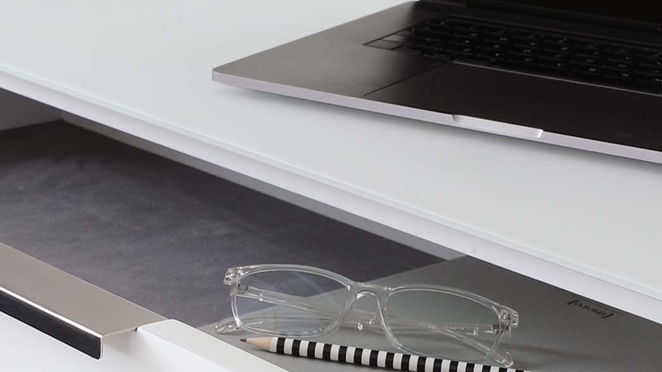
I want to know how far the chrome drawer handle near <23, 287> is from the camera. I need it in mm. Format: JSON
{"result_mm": 985}
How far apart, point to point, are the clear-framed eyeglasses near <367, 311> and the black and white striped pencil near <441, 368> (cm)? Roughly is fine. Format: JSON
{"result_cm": 7}
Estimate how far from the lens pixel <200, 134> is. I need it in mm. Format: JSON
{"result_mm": 1079}
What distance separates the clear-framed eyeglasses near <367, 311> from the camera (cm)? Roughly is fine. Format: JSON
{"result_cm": 112}
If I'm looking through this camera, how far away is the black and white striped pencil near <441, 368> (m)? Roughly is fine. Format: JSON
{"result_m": 1.06}
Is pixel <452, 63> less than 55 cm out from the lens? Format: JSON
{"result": false}
